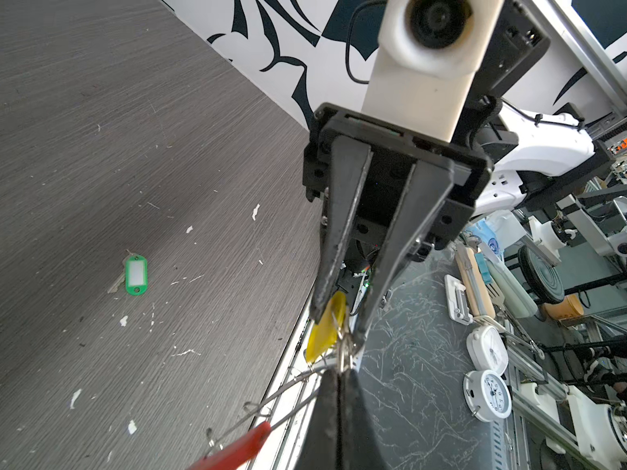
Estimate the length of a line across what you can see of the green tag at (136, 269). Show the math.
Real span ≈ 4.9 cm
Edges: (136, 254), (136, 295)
Apparent span = 295 - 254 = 41 px
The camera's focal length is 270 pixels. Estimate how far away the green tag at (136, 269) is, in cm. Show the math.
Distance from the camera = focal length · real span / apparent span = 270 · 4.9 / 41 = 32.3 cm
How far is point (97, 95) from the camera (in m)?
0.420
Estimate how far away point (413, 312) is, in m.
0.579
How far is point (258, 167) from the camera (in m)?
0.534
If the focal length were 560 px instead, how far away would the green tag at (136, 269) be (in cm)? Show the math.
Distance from the camera = focal length · real span / apparent span = 560 · 4.9 / 41 = 66.9 cm
